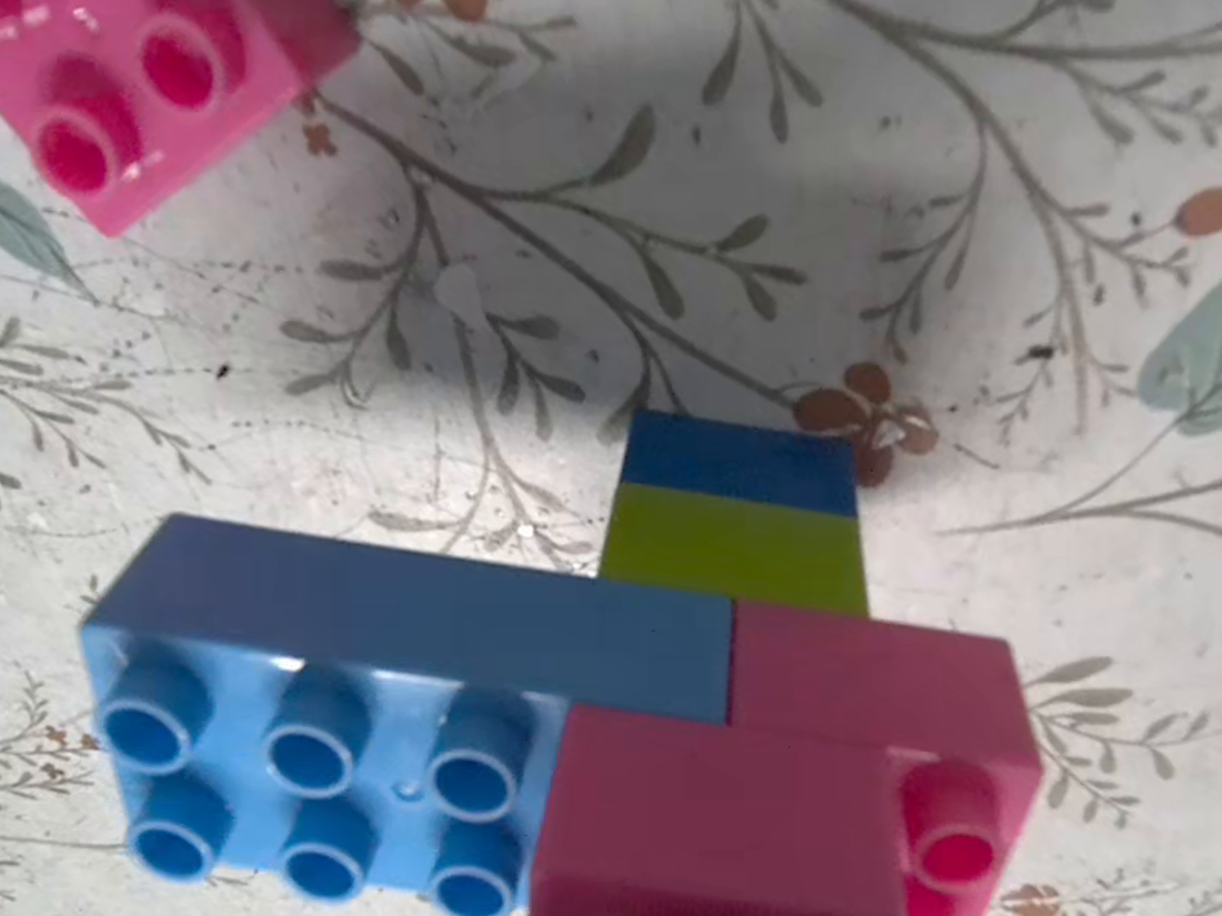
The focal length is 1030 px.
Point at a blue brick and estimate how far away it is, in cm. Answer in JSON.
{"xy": [331, 690], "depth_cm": 10.2}
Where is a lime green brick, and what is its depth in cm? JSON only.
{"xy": [700, 543], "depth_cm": 12.7}
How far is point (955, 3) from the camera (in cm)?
11.6
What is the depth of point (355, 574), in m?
0.110
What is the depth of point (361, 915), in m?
0.216
